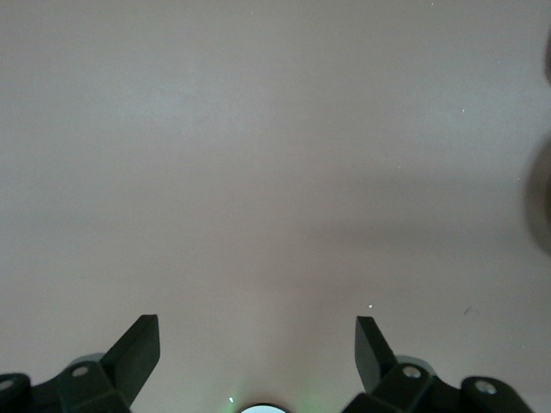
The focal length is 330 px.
Prompt: Pixel (97, 206) farther than pixel (381, 360) by?
A) 52.0 centimetres
B) 14.8 centimetres
C) 27.8 centimetres
D) 7.9 centimetres
Response: A)

Prompt: What's the 3D distance pixel (140, 230) to pixel (97, 206)?
A) 9.3 centimetres
B) 6.6 centimetres
C) 18.4 centimetres
D) 13.1 centimetres
Response: A)

Prompt: What's the 3D distance pixel (300, 246) to pixel (204, 246)?
A) 18.5 centimetres
B) 35.5 centimetres
Response: A)

